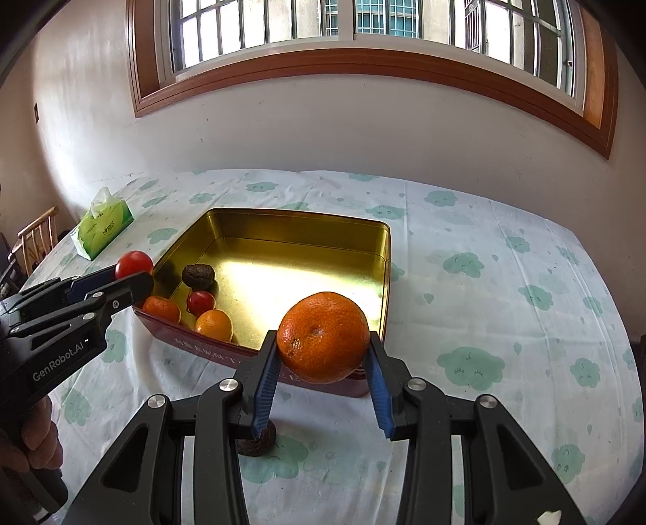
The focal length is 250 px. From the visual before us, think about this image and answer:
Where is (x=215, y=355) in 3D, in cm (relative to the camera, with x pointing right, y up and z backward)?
(-9.0, -6.9, -18.9)

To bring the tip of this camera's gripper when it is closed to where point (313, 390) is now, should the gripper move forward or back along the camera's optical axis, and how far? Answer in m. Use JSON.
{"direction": "forward", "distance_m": 0.057}

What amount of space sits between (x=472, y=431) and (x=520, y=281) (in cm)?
30.3

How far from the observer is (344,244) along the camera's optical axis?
30.1cm

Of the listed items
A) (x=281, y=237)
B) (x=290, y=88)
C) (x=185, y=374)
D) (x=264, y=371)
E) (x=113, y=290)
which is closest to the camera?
(x=264, y=371)

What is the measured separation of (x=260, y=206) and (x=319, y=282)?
0.204 meters

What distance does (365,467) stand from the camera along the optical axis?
0.138 metres

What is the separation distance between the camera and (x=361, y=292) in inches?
10.27

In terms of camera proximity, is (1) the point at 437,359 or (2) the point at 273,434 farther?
(1) the point at 437,359

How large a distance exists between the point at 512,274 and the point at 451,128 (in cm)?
38.0

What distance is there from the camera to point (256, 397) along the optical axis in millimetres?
72

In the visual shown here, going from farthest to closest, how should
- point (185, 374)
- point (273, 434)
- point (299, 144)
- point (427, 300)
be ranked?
point (299, 144) → point (427, 300) → point (185, 374) → point (273, 434)

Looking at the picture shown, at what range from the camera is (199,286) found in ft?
0.817

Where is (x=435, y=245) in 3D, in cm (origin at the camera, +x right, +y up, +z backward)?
(15.7, 3.9, -31.5)

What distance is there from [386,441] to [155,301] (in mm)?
238

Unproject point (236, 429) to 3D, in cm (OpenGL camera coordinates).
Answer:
(-2.6, -4.8, -6.2)

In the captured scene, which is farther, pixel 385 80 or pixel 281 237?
pixel 385 80

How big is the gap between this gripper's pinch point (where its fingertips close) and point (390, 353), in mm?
105

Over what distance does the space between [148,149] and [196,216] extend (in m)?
0.675

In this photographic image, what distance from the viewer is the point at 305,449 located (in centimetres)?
15.1

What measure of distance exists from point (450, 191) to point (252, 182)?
0.398 m

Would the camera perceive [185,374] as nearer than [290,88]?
Yes

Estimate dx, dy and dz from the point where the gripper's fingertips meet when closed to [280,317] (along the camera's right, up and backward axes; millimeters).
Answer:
(-42, -6, -111)

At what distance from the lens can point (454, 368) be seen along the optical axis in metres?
0.190

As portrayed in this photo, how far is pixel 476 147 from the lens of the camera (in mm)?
450

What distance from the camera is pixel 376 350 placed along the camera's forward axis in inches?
3.84

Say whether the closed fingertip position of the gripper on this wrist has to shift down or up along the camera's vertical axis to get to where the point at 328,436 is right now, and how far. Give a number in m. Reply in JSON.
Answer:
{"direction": "down", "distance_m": 0.085}
